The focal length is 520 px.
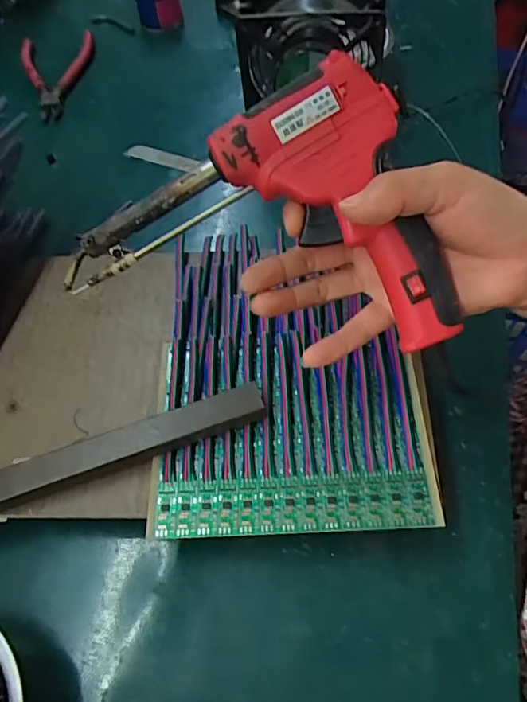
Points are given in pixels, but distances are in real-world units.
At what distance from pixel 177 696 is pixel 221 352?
0.20 meters

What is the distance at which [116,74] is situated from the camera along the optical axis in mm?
588

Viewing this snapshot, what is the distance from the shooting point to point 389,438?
0.31 meters

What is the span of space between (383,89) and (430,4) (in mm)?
471

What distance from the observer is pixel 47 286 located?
0.40 meters

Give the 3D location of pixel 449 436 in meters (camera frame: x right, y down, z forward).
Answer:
(0.121, 0.056, 0.340)

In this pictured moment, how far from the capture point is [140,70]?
0.60 m

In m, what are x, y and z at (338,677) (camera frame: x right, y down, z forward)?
(0.041, 0.177, 0.282)

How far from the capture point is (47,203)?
485 mm

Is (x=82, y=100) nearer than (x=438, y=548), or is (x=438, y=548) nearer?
(x=438, y=548)

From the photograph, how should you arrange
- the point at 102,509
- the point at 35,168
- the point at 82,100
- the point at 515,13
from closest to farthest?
1. the point at 102,509
2. the point at 35,168
3. the point at 82,100
4. the point at 515,13

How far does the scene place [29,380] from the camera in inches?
13.86

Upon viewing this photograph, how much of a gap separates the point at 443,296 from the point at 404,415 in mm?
88

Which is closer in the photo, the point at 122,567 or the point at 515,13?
the point at 122,567

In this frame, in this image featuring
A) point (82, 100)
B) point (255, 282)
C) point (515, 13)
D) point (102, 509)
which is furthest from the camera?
point (515, 13)

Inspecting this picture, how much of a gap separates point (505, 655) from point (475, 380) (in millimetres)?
160

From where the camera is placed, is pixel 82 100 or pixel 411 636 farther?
pixel 82 100

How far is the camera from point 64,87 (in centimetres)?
57.3

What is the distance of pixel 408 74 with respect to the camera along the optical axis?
53.0 centimetres

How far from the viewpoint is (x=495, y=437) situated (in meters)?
0.34

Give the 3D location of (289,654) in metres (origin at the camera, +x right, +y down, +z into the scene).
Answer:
(0.014, 0.168, 0.289)

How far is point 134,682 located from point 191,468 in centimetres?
11.8

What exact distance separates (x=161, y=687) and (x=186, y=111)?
0.51 m
